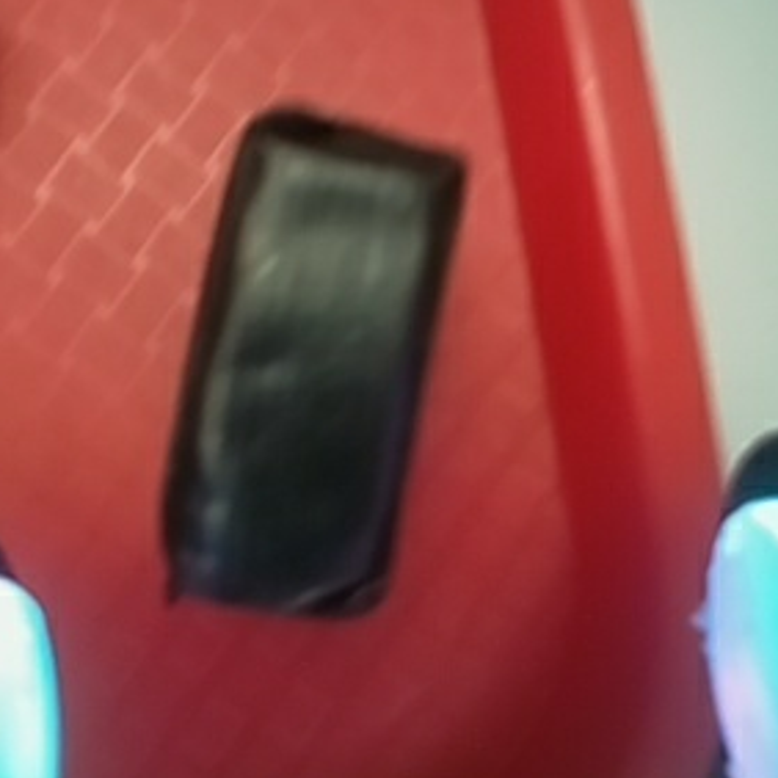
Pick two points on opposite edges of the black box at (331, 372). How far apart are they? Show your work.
Physical size ≈ 2.2 cm
Endpoints: (191, 344), (421, 390)
Size in pixels = √((421 - 191)² + (390 - 344)²) = 235 px
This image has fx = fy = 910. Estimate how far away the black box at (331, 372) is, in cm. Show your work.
Depth = focal length × physical size / size in pixels = 910 × 2.2 / 235 = 8.5 cm
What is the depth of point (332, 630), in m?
0.120
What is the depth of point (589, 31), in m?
0.112
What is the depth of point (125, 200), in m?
0.122
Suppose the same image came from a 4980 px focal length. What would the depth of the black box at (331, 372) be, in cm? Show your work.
Depth = focal length × physical size / size in pixels = 4980 × 2.2 / 235 = 46.6 cm
